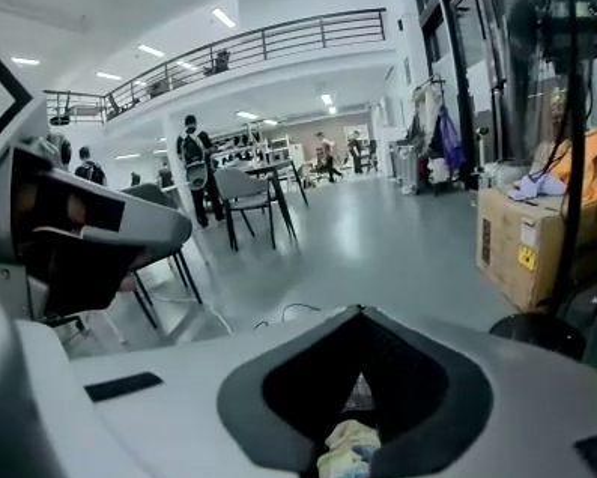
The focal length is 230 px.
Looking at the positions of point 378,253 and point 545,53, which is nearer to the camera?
point 545,53

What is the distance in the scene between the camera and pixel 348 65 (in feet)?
12.761

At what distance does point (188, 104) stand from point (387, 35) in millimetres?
4965

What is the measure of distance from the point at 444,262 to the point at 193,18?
7.499m

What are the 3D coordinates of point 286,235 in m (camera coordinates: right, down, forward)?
(-0.136, -0.040, 2.600)

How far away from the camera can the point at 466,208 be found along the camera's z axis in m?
1.919

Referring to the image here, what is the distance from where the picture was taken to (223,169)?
6.331ft

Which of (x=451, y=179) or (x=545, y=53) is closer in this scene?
(x=545, y=53)

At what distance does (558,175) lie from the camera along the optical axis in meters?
0.576

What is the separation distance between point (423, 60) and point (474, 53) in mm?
1482

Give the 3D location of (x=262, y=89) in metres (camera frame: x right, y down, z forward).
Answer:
(-1.003, -3.382, 4.715)

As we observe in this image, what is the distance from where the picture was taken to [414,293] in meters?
1.138

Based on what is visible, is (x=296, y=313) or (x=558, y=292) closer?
(x=558, y=292)

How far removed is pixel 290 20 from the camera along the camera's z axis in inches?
152.72

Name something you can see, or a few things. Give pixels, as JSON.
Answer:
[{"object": "clothes", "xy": [348, 462]}]

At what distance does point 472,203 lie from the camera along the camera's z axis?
1.975m

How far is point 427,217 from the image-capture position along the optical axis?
2.029 meters

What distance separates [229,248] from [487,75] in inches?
129.19
